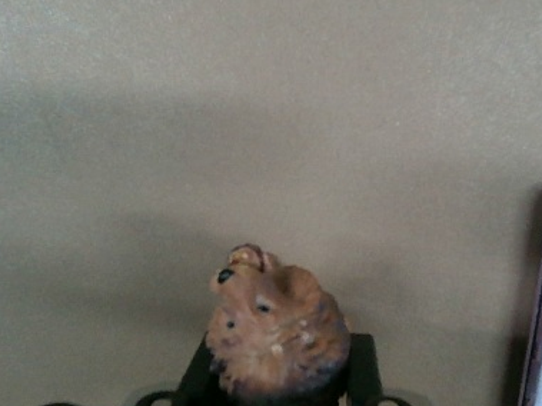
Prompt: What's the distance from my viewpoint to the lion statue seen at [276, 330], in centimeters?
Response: 13.0 cm

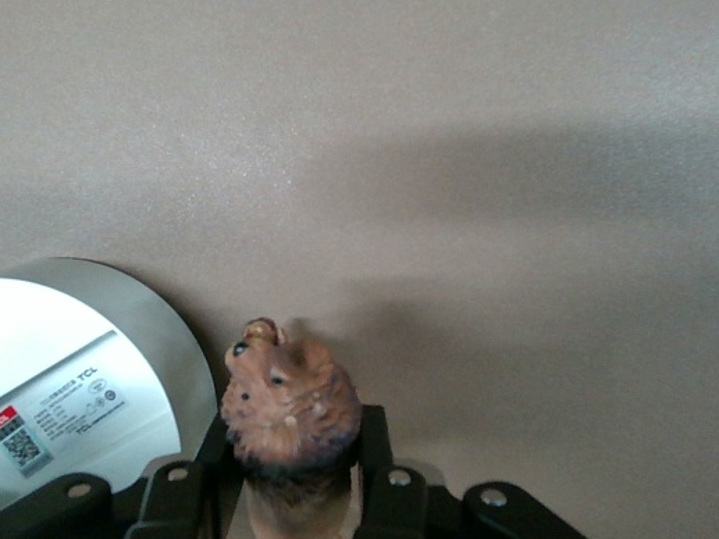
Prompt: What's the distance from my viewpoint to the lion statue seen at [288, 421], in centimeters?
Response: 11.6 cm

